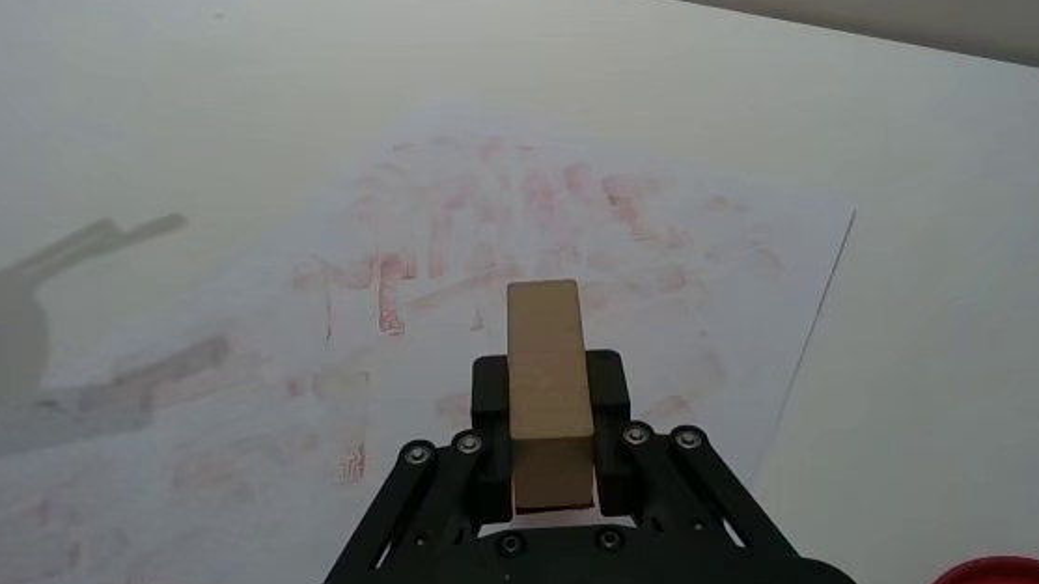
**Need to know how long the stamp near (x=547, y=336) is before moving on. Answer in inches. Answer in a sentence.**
Taking its longest dimension, the stamp near (x=547, y=336) measures about 2.1 in.

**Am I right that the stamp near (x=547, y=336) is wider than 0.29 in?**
yes

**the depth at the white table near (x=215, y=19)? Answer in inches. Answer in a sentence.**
The range from the camera to the white table near (x=215, y=19) is 18.3 in.

